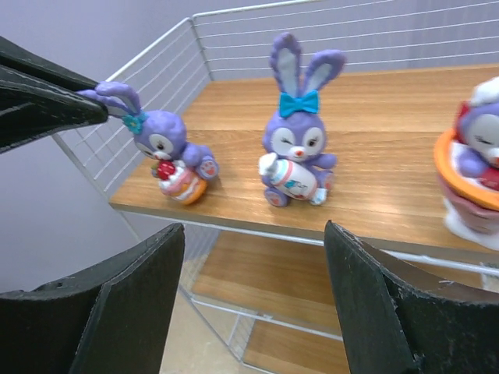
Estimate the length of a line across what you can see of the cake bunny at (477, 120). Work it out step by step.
True size ≈ 3.5 cm
Opposite edges: (477, 86), (477, 179)
Apparent size = 179 − 86 = 93 px
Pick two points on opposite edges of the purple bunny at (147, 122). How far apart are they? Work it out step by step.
True size ≈ 8.1 cm
Opposite edges: (104, 81), (208, 179)
Apparent size = √((208 − 104)² + (179 − 81)²) = 143 px
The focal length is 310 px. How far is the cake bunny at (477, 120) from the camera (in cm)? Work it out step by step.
Distance from the camera = focal length × true size / apparent size = 310 × 3.5 / 93 = 11.7 cm
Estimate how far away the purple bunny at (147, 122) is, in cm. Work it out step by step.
Distance from the camera = focal length × true size / apparent size = 310 × 8.1 / 143 = 17.6 cm
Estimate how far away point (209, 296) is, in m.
0.35
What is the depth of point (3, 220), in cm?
51.7
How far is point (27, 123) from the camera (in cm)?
16.5
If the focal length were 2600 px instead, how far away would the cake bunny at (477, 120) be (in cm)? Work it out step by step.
Distance from the camera = focal length × true size / apparent size = 2600 × 3.5 / 93 = 97.8 cm
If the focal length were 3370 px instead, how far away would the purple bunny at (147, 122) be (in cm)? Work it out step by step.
Distance from the camera = focal length × true size / apparent size = 3370 × 8.1 / 143 = 190.9 cm
